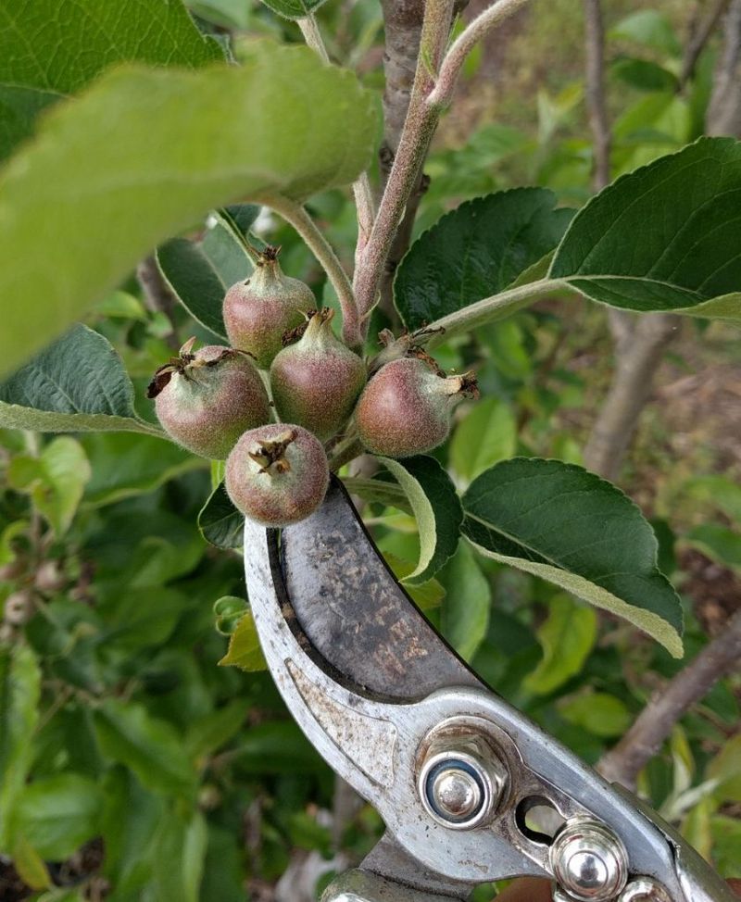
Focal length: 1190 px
How wide must the gripper open to fit around the pivot bolt seen at 461,782 (cm)? Leave out the unit.
Answer: 1.6
What width must the gripper clear to close on the cluster of apple fruitlet seen at 301,396 (cm)? Leave out the unit.
Answer: 5.8
What distance separates the green leaf seen at 574,539 from the camera (cm)? Leave out the unit.
Answer: 23.9
